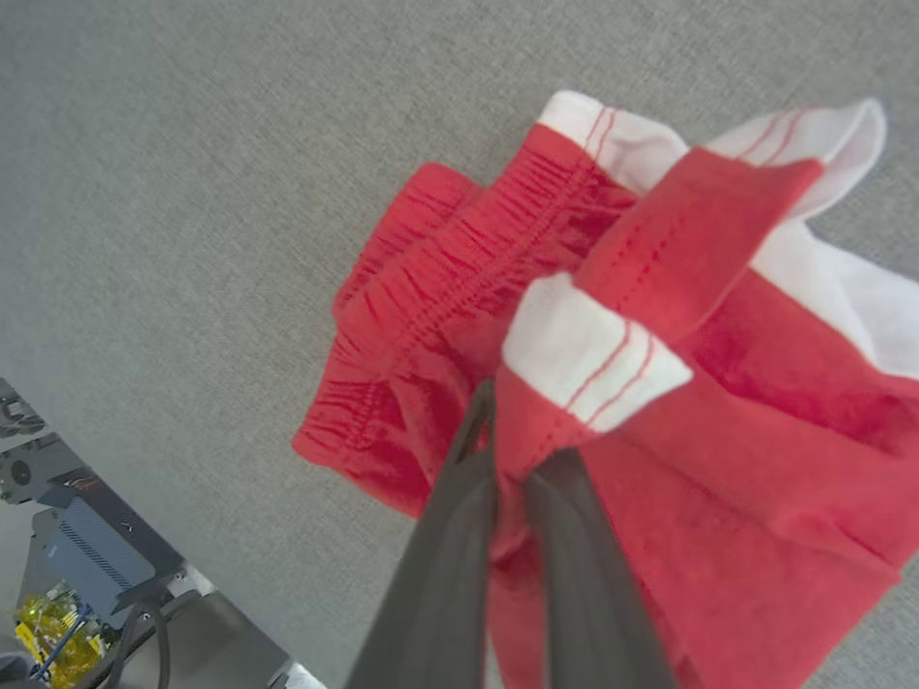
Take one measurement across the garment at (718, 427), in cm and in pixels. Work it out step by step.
Physical size ≈ 13.9 cm
Edges: (500, 177), (873, 605)
Apparent size = √((873 − 500)² + (605 − 177)²) = 568 px
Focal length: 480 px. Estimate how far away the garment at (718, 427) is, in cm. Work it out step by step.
Depth = focal length × physical size / apparent size = 480 × 13.9 / 568 = 11.7 cm
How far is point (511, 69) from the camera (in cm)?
14.3
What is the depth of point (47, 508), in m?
0.471
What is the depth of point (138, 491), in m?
0.192
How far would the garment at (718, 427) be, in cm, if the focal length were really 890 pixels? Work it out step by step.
Depth = focal length × physical size / apparent size = 890 × 13.9 / 568 = 21.8 cm
